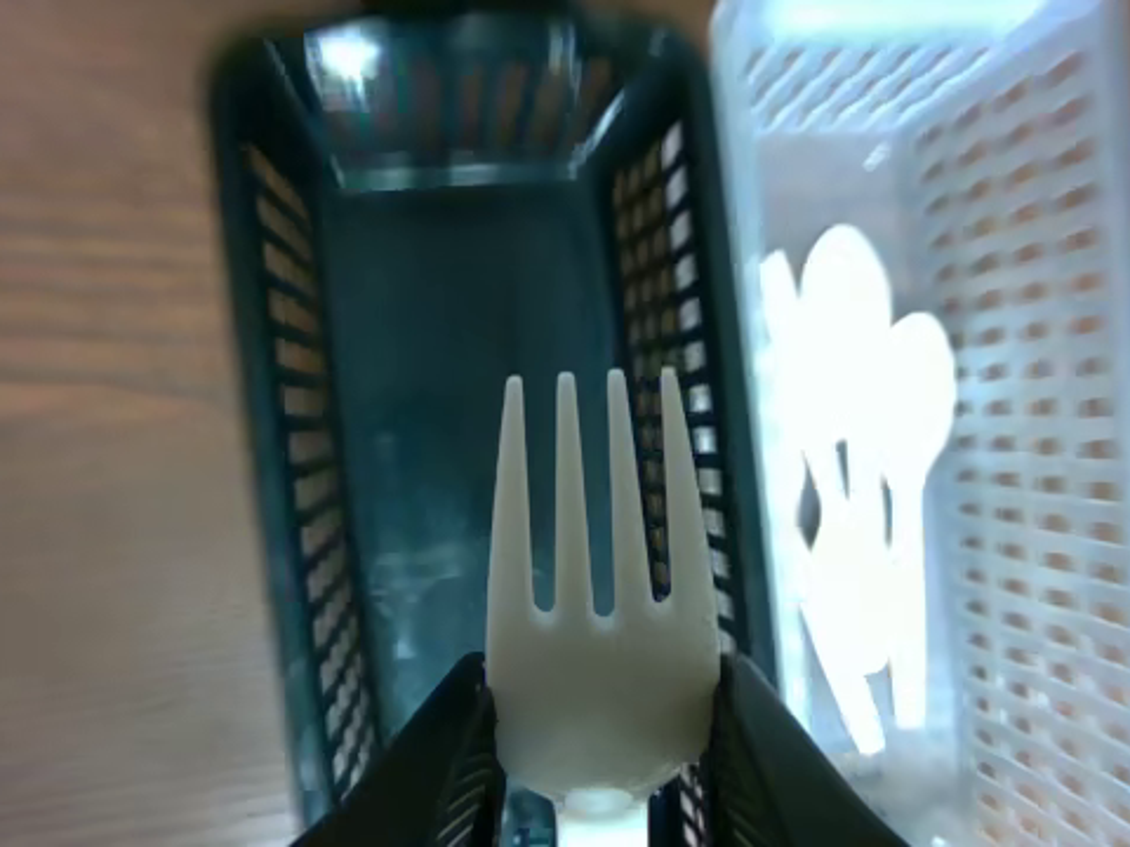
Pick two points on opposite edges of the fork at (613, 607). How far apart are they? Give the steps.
True span ~ 2.5 cm
Opposite edges: (488, 616), (713, 601)
Span in pixels = sqrt((713 - 488)**2 + (616 - 601)**2) = 225 px
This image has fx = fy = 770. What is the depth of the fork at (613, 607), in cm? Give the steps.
Depth = focal length * true span / span in pixels = 770 * 2.5 / 225 = 8.6 cm
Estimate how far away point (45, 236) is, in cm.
24.5
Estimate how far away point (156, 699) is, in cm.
25.6
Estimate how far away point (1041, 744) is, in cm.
28.2
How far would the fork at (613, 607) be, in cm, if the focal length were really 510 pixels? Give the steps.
Depth = focal length * true span / span in pixels = 510 * 2.5 / 225 = 5.7 cm
